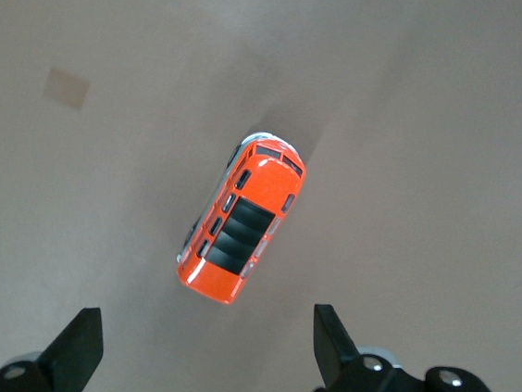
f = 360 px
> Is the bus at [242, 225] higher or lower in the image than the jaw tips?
Higher.
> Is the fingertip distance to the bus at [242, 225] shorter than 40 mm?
No.
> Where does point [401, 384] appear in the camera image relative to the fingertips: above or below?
Below.
